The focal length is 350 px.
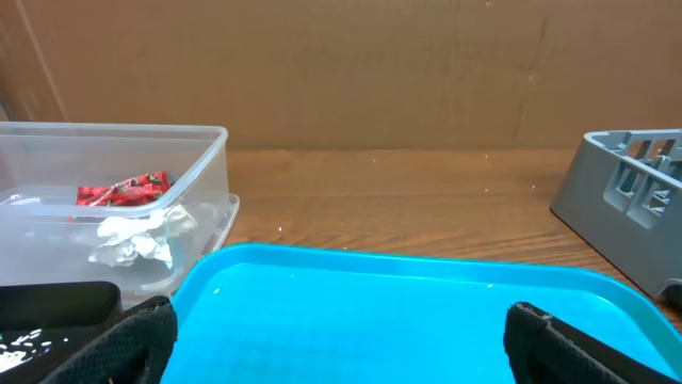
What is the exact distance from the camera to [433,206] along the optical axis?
45.7 cm

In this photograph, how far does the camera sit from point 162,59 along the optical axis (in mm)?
543

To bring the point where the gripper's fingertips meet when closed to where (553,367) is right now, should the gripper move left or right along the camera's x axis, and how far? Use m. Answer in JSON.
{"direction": "right", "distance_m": 0.047}

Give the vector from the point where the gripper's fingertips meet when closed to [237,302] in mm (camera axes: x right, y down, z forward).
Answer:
(-92, 63, 212)

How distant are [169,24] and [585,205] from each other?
61.8 centimetres

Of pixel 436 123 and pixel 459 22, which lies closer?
pixel 459 22

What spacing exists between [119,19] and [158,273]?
42.0cm

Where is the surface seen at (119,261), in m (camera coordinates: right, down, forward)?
(-0.204, 0.063, 0.315)

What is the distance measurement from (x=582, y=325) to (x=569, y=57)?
46.4 cm

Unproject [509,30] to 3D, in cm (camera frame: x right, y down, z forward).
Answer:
(26.4, -25.6, 53.9)

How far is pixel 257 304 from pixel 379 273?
0.391ft

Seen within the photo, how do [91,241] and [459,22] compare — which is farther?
[459,22]

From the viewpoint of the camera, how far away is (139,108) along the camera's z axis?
22.87 inches

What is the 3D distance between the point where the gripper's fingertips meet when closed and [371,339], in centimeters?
20.3

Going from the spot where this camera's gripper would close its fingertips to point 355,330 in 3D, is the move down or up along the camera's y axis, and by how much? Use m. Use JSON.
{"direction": "down", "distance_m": 0.079}

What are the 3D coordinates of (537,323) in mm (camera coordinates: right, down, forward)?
(46, 31, 81)

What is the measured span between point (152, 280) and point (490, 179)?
463 mm

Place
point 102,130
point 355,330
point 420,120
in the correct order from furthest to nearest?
1. point 420,120
2. point 102,130
3. point 355,330

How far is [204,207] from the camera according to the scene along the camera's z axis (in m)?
0.361

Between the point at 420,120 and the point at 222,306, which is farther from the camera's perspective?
the point at 420,120

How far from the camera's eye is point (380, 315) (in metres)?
0.300

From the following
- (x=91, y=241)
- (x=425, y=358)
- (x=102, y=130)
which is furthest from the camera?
(x=102, y=130)

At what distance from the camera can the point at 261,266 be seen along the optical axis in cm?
34.7

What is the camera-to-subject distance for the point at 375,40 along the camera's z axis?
21.24 inches

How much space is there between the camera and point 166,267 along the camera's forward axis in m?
0.319

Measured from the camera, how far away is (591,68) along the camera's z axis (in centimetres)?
57.6

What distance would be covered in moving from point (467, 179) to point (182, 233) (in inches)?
15.66
